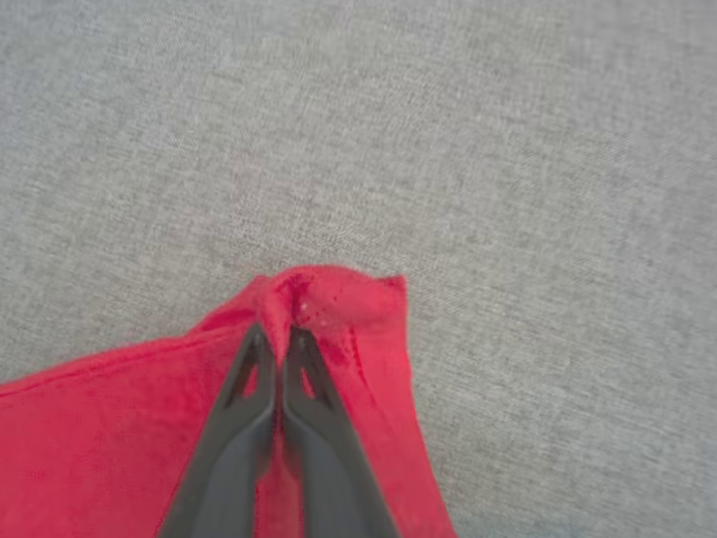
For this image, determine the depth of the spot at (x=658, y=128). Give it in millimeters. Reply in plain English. In this image, the depth of the spot at (x=658, y=128) is roughly 168 millimeters.
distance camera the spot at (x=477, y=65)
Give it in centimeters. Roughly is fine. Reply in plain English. Along the camera's viewing axis, the spot at (x=477, y=65) is 17 centimeters out.
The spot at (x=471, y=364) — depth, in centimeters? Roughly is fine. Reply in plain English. The distance between the lens and the spot at (x=471, y=364) is 15 centimeters.
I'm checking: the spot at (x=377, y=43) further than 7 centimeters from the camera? yes
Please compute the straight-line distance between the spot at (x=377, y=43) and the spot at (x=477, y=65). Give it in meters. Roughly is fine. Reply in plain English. Taking depth into account, the spot at (x=377, y=43) and the spot at (x=477, y=65) are 0.03 meters apart.
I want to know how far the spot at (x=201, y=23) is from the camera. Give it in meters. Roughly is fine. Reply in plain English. The spot at (x=201, y=23) is at a depth of 0.16 meters.
